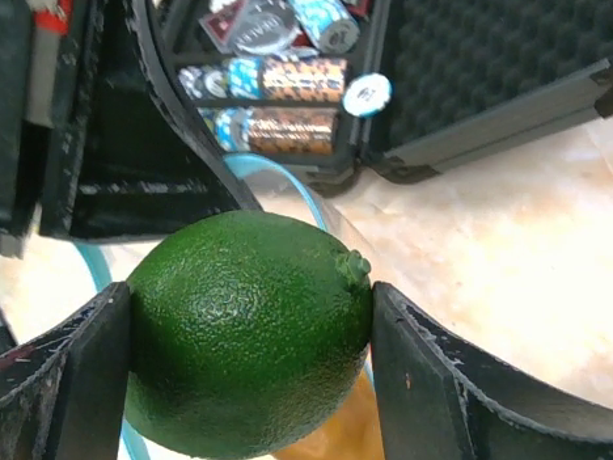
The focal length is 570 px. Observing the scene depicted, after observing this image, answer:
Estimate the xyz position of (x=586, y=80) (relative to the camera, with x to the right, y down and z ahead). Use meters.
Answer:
(0.147, -0.079, 0.306)

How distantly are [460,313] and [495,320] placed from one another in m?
0.025

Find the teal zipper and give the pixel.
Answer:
(294, 185)

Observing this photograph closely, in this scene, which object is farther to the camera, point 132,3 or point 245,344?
point 132,3

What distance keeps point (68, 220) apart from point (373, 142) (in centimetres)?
28.7

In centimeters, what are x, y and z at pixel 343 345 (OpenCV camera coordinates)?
(0.9, 2.7, 13.5)

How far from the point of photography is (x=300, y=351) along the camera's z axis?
128 mm

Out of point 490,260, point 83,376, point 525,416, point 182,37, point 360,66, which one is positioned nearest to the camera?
point 525,416

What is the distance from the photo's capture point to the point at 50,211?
0.604 ft

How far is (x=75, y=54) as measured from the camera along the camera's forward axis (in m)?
0.147

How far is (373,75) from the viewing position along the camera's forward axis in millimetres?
458

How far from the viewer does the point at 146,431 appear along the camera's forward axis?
13.8cm

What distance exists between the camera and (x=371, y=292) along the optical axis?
149 millimetres

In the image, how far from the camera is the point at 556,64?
1.153 ft

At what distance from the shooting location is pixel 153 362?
0.425 ft

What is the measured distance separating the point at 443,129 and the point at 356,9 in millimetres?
185

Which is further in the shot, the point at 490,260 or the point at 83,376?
the point at 490,260

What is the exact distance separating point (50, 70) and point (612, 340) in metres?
0.390
